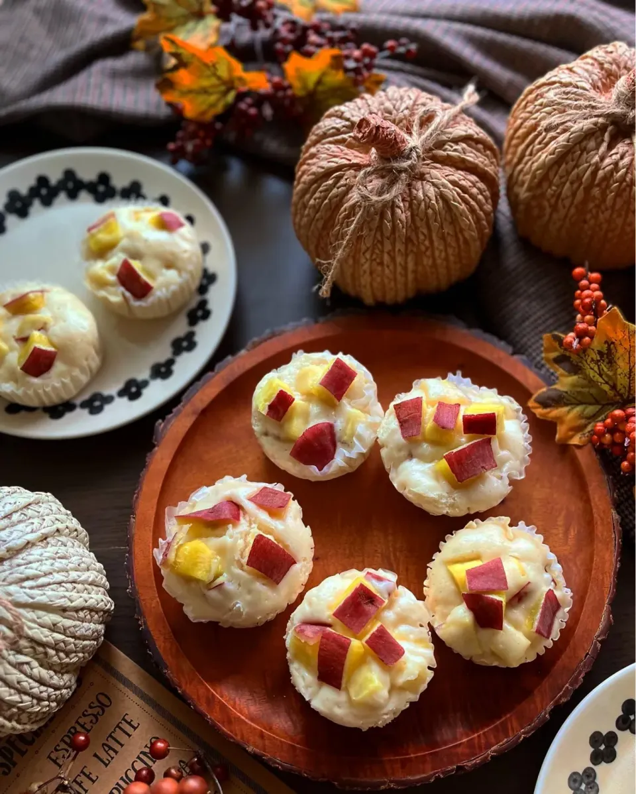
### If you stretched a string from the steamed rice flour bun located at (235, 553) straight to the diced sweet potato piece located at (332, 657), how long would it be?
Around 6 cm.

### What depth would a depth sensor at the camera report for the white paper cupcake liner located at (236, 580)?
Around 48 cm.

### Where along the depth axis is the berry sprig located at (586, 309), counting from the camera?
Around 50 cm.

### Farther one, the spot at pixel (118, 42) or the beige knitted pumpkin located at (576, 159)?
The spot at pixel (118, 42).

### Tell me whether the spot at pixel (68, 140) is closer to the camera than the steamed rice flour bun located at (235, 553). Return a boolean.
False

### What's the camera's distance to the twine bow located at (390, 167)?
Around 49 cm.

### What's the z-distance of the diced sweet potato piece located at (332, 657) from the camera?
Around 46 cm.

